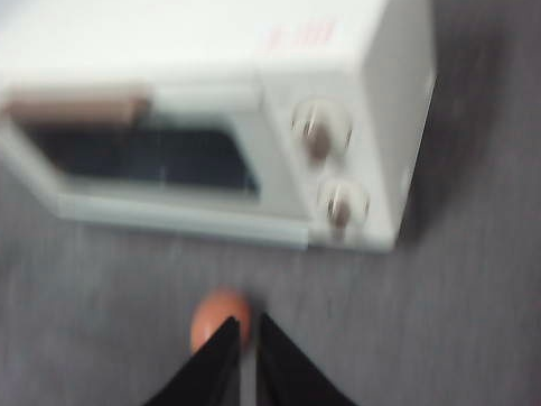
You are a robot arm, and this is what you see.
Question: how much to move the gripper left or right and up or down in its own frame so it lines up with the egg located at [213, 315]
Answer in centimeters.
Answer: left by 2.5 centimeters, then down by 14.4 centimeters

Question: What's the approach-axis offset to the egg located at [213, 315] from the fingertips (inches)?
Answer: approximately 8.9 inches

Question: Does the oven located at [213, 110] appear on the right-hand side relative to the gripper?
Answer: nope

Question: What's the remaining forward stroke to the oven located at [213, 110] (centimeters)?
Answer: approximately 23.2 centimeters

